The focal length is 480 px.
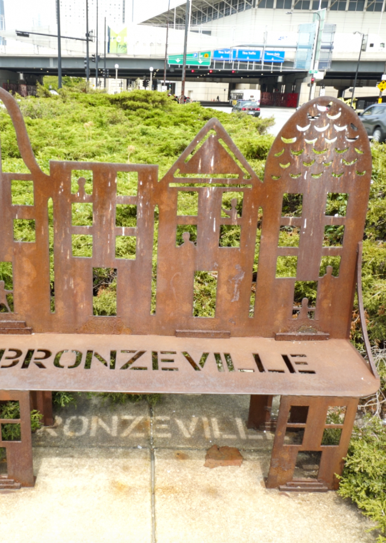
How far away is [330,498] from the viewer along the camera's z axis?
251 cm

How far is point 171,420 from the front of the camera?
3.11m

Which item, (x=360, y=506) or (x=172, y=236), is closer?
(x=360, y=506)

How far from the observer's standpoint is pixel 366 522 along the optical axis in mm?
2348

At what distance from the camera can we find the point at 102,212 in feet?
8.65

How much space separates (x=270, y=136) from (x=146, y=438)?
192 inches

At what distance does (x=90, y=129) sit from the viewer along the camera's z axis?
698 cm

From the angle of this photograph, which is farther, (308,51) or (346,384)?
(308,51)

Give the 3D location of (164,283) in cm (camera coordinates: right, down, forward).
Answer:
(-16, 7, 277)

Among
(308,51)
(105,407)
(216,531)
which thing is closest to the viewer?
(216,531)

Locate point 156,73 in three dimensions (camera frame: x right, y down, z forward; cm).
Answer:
(-376, -2034, 4947)

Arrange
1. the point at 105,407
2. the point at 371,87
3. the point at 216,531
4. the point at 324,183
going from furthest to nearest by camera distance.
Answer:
the point at 371,87, the point at 105,407, the point at 324,183, the point at 216,531

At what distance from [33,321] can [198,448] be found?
1219 millimetres

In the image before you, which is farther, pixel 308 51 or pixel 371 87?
pixel 371 87

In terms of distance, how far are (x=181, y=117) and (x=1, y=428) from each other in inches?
315

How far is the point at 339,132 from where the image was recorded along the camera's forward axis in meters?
2.62

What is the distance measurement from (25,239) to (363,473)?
2.76 m

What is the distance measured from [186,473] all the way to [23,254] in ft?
4.95

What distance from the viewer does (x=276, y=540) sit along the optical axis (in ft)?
7.23

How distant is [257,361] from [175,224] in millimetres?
1091

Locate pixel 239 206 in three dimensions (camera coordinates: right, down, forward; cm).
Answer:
(41, -59, 431)

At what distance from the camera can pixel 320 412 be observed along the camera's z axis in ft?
7.96

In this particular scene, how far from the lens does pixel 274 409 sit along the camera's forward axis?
10.9ft
